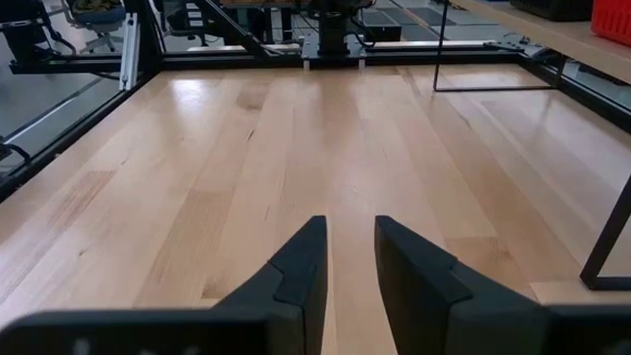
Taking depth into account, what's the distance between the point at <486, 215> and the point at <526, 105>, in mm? 322 millimeters
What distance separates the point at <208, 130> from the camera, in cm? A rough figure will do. 49 centimeters
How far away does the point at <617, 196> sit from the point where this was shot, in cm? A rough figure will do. 34 centimeters
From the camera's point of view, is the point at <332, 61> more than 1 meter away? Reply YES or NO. NO
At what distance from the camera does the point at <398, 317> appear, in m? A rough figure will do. 0.09 meters
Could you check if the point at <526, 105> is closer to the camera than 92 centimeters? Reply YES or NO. YES
